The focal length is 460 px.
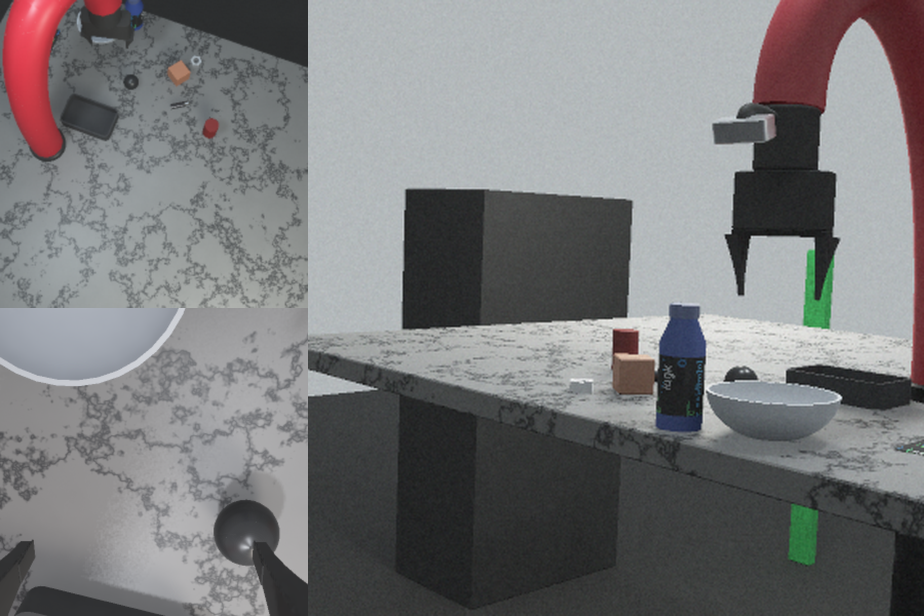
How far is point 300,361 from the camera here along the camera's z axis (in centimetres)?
27.0

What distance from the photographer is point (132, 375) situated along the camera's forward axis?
0.278m

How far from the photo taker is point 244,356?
10.66 inches

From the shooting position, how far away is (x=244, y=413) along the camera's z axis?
280 millimetres

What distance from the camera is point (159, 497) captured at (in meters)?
0.299

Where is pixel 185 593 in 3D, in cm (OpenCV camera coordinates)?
(2.2, 9.1, 31.9)

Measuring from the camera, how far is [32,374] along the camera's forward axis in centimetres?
23.9

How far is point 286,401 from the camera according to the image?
0.277 meters

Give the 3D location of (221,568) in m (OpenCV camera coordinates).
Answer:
(0.045, 0.072, 0.312)

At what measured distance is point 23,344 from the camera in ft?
0.838

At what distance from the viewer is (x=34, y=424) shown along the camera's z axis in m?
0.290
